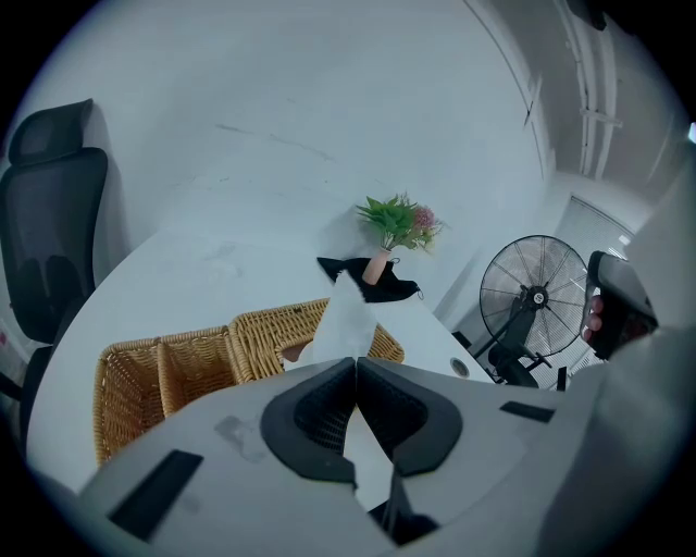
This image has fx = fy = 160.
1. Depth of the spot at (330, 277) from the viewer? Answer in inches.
19.0 in.
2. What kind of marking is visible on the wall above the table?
Dark scuff marks
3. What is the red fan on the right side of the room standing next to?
The fan on the right side is black rather than red, and it stands near the table.
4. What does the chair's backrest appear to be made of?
Mesh fabric
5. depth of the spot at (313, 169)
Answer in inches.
15.6 in.
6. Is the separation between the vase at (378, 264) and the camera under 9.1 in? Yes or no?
No.
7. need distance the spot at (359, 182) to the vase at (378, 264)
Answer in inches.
10.6 in.
